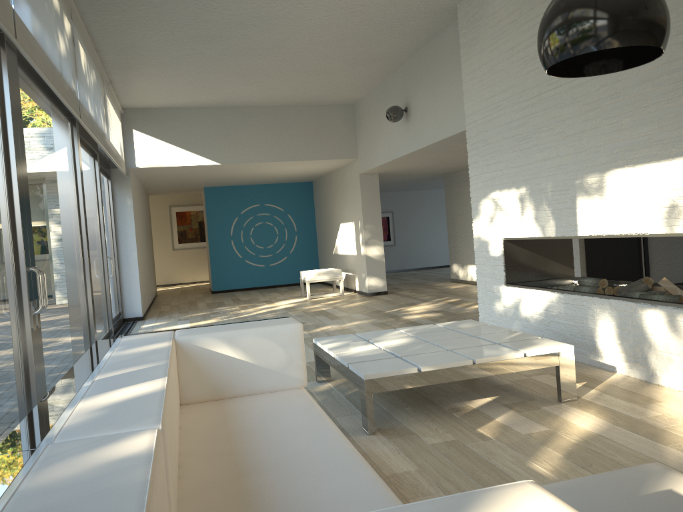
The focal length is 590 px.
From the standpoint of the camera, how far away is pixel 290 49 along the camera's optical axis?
20.9 ft

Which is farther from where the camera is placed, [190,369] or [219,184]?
[219,184]

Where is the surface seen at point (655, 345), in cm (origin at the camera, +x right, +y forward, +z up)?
(183, 345, -56)

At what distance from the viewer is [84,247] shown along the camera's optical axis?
4707 mm

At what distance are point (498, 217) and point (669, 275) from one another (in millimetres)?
3928

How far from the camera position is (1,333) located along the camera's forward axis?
254 cm

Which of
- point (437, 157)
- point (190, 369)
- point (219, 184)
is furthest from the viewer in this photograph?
point (219, 184)

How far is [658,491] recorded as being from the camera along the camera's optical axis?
4.47ft

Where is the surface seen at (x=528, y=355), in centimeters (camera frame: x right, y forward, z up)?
(101, 321, -58)

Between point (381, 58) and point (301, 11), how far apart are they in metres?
1.83

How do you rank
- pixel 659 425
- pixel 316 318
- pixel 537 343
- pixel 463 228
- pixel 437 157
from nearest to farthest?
1. pixel 659 425
2. pixel 537 343
3. pixel 316 318
4. pixel 437 157
5. pixel 463 228

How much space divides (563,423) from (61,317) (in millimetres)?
3021

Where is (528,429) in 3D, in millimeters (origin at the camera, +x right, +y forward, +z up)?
(911, 2881, -883)

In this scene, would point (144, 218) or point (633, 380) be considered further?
point (144, 218)

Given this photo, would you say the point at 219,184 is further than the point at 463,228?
Yes

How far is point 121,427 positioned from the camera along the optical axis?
123 centimetres

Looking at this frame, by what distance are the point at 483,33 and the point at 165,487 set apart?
477 centimetres

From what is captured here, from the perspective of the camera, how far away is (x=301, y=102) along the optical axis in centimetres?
891

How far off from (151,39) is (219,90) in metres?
2.11

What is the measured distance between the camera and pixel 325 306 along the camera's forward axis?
8.55m

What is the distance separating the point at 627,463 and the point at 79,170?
13.9 feet

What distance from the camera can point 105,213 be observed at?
7.78 metres

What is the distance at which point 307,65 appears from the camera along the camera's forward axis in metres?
7.00
